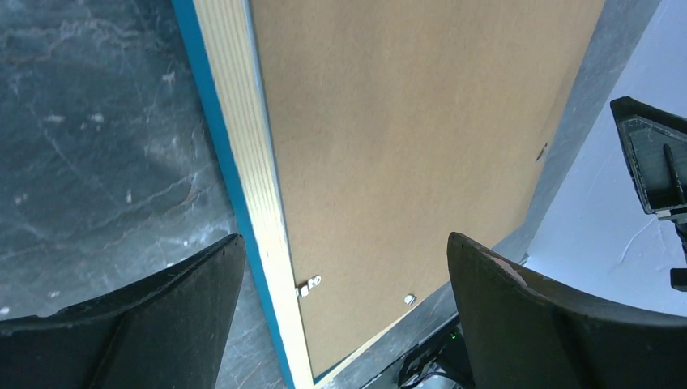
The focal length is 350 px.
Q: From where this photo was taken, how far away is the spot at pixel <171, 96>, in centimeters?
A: 12.5 cm
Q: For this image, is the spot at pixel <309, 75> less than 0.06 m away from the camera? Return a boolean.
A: False
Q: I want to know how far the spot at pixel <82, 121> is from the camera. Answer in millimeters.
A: 111 mm
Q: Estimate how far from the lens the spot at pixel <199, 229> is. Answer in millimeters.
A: 160 mm
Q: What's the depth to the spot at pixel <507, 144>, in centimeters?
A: 32.3 cm
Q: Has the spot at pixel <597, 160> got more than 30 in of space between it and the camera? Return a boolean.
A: False
